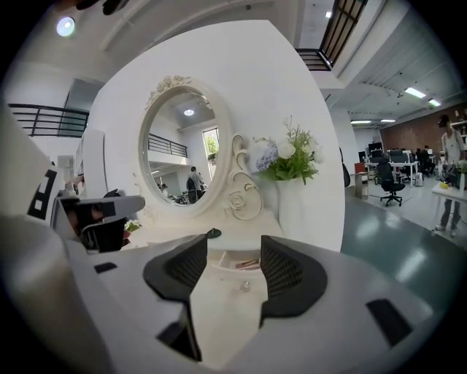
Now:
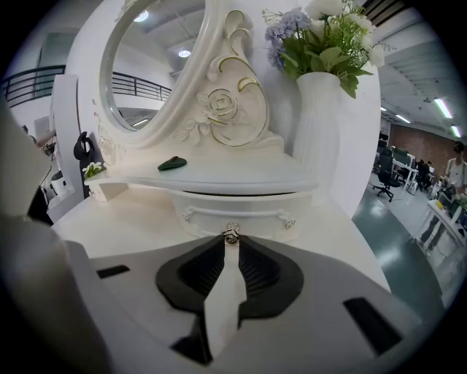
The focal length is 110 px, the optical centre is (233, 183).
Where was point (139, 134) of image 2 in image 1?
[184, 210]
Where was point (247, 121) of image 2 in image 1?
[252, 206]
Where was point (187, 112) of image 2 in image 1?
[217, 202]
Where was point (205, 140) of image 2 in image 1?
[228, 217]
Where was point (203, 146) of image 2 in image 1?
[228, 220]
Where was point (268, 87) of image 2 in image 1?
[260, 186]
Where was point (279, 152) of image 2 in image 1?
[271, 219]
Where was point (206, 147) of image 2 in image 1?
[230, 220]
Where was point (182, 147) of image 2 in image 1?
[214, 220]
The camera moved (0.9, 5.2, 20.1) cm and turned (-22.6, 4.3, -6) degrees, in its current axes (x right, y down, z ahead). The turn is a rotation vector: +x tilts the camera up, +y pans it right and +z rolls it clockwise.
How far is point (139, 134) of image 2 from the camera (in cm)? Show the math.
Match in image 1: (184, 210)
Lens distortion: too large to triangulate
Estimated depth ≈ 23.7 cm
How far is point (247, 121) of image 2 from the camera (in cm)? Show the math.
Match in image 1: (252, 206)
Lens distortion: too large to triangulate
Estimated depth ≈ 19.4 cm
